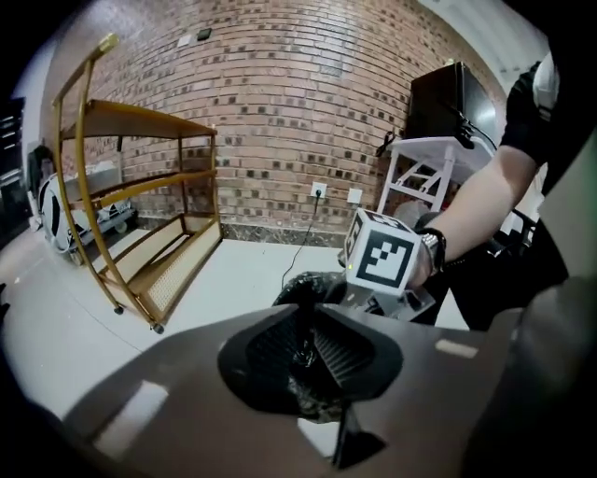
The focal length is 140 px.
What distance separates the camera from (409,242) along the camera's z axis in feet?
0.404

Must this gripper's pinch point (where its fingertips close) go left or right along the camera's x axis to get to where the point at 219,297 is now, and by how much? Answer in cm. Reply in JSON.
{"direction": "left", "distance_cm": 35.7}

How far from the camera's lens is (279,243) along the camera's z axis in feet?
3.200

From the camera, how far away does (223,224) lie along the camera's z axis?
880 mm

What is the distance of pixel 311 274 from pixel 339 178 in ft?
2.302

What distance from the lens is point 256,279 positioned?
651 mm

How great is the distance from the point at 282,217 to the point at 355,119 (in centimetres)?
75.9

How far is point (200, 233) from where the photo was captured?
0.604 meters

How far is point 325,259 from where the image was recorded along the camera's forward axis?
34.70 inches

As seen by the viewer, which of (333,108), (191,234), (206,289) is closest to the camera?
(206,289)

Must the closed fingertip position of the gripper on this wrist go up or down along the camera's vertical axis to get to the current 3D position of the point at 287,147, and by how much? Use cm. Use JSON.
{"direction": "up", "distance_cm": 54.8}

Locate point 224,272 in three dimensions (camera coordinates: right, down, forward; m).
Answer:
(-0.395, 0.184, 0.652)

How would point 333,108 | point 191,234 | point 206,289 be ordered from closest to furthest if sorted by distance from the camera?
point 206,289 → point 333,108 → point 191,234

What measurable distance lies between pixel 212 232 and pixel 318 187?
685 mm

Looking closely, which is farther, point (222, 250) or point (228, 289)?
point (222, 250)

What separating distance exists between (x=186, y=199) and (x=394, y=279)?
1.101 metres

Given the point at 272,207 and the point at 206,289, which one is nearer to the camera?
the point at 206,289

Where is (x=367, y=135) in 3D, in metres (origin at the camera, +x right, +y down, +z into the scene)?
(0.389, -0.602, 0.699)

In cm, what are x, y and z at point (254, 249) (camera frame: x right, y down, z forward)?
(-30.5, 8.7, 86.8)

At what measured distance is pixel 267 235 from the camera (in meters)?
0.941

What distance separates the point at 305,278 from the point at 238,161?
2.544 feet

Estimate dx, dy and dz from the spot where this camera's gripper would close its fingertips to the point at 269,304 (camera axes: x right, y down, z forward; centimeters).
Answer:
(-14.4, 23.0, 42.8)

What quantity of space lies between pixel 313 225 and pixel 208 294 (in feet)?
2.377

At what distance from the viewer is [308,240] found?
0.982 meters

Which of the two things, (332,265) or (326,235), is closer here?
(332,265)

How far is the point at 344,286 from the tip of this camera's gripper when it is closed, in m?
0.132

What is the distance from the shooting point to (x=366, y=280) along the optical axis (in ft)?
0.443
